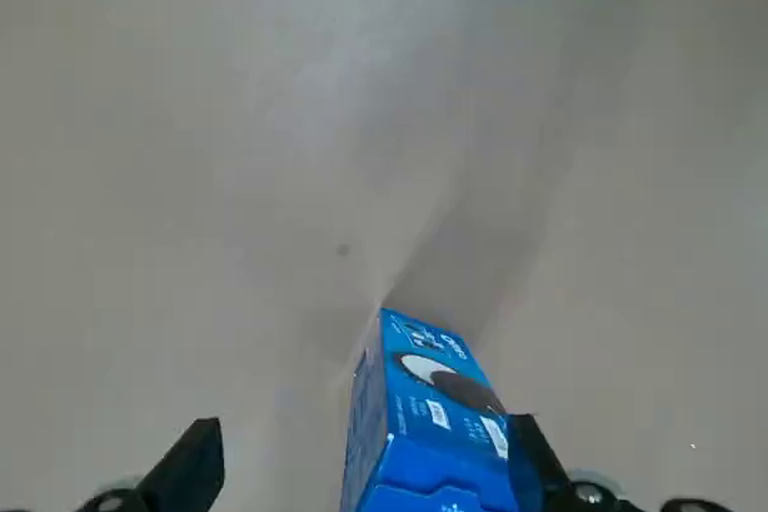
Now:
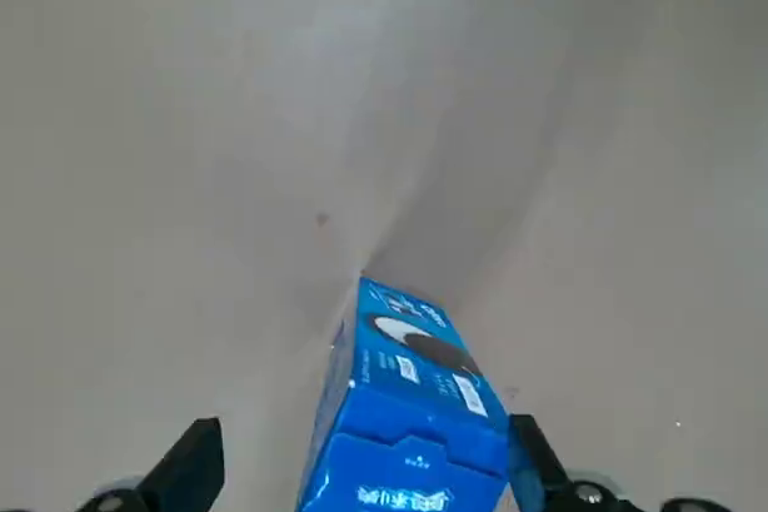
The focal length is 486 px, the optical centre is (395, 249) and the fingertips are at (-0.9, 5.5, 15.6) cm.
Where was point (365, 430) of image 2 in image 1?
[403, 480]
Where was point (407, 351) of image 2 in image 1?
[434, 392]
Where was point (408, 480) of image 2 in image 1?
out of view
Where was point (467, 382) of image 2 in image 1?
[494, 424]
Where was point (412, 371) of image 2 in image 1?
[443, 416]
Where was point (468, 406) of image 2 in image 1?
[497, 450]
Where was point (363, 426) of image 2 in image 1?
[401, 477]
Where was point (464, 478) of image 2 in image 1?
out of view
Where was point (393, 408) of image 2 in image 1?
[429, 458]
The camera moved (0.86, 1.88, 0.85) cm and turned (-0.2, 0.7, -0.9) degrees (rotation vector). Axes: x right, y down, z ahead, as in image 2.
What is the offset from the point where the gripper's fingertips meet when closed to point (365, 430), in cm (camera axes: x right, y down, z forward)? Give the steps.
Same point in image 1: (403, 480)
Lens distortion: small
Corrected for the turn = (403, 480) rotated by (0.2, -0.7, 0.9) degrees = (393, 478)
Parallax in y = 478 − 430 = 48 px
Pixels from centre = 478 − 249 = 229 px
Depth = (focal length × move down − pixels from centre × move ahead) / parallax = (486 × 1.88 − 229 × 0.85) / 48 = (913.68 − 194.65) / 48 = 719.03 / 48 = 15.0 cm
Right of the camera = (x − centre x) × depth / focal length = (365 − 395) × 15.0 / 486 = -0.9 cm
Down from the camera = (y − centre y) × depth / focal length = (430 − 249) × 15.0 / 486 = 5.6 cm
From the fingertips = (right, down, depth) − fingertips = (-0.9, 5.6, 15.0) − (-0.9, 5.5, 15.6) = (0.0, 0.1, -0.6) cm
Would closing now pinch that exact spot? yes
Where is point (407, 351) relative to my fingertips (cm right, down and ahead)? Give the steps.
Same point in image 1: (434, 392)
Lens distortion: small
Corrected for the turn = (434, 392) rotated by (0.2, -0.7, 0.9) degrees = (426, 391)
Parallax in y = 391 − 351 = 40 px
Pixels from centre = 391 − 249 = 142 px
Depth = (focal length × move down − pixels from centre × move ahead) / parallax = (486 × 1.88 − 142 × 0.85) / 40 = (913.68 − 120.7) / 40 = 792.98 / 40 = 19.8 cm
Right of the camera = (x − centre x) × depth / focal length = (407 − 395) × 19.8 / 486 = 0.5 cm
Down from the camera = (y − centre y) × depth / focal length = (351 − 249) × 19.8 / 486 = 4.2 cm
From the fingertips = (right, down, depth) − fingertips = (0.5, 4.2, 19.8) − (-0.9, 5.5, 15.6) = (1.4, -1.3, 4.2) cm
Would closing now pinch that exact spot? no
